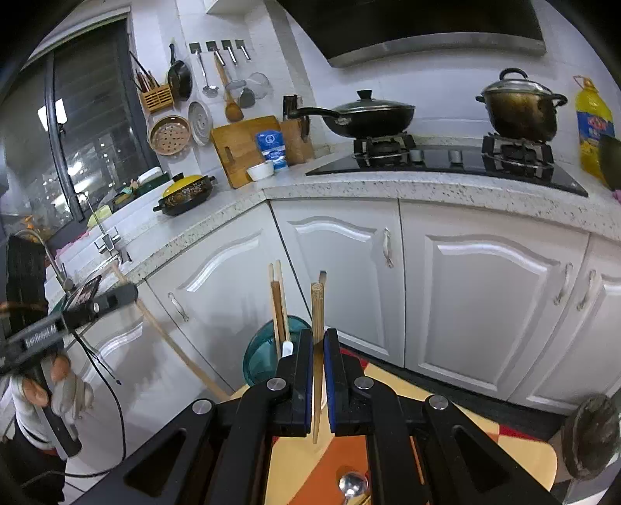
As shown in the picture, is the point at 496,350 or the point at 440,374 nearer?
the point at 496,350

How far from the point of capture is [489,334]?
492 millimetres

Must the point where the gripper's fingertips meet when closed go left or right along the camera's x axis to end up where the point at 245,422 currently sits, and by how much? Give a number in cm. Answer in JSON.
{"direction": "left", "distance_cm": 2.1}

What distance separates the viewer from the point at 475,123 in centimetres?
60.6

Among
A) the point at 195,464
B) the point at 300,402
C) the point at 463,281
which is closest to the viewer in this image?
the point at 195,464

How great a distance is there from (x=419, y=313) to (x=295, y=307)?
516 millimetres

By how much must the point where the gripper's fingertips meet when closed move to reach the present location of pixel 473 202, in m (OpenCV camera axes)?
(0.288, -0.169, 0.216)

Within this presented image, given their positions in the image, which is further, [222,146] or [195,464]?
[222,146]

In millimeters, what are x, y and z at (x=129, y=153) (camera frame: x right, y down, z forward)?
(-962, -644, 860)

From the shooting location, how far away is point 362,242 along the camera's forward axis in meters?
0.62

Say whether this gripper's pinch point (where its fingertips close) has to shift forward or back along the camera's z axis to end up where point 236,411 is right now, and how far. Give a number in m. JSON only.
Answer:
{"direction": "back", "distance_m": 0.060}

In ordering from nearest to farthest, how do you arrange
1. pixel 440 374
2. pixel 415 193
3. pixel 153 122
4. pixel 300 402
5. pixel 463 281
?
pixel 300 402 < pixel 415 193 < pixel 463 281 < pixel 440 374 < pixel 153 122

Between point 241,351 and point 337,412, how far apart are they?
0.82 metres

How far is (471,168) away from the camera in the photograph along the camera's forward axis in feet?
1.28

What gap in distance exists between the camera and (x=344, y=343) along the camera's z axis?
39.66 inches

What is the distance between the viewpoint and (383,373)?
15.18 inches

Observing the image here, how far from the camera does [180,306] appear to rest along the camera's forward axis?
607 millimetres

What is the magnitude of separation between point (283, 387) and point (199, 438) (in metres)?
0.04

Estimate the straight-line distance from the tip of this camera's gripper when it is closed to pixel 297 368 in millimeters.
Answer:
40

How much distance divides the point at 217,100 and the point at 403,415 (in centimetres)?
115.9

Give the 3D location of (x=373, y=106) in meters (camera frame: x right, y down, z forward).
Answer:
(0.169, -0.475, 0.532)

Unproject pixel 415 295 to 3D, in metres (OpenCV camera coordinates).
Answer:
(0.277, 0.053, 0.601)

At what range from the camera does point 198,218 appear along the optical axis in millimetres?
649

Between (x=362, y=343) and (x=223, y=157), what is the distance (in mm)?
928

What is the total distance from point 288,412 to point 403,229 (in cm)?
51.7

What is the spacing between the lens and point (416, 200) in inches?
17.59

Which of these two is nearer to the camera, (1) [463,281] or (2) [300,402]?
(2) [300,402]
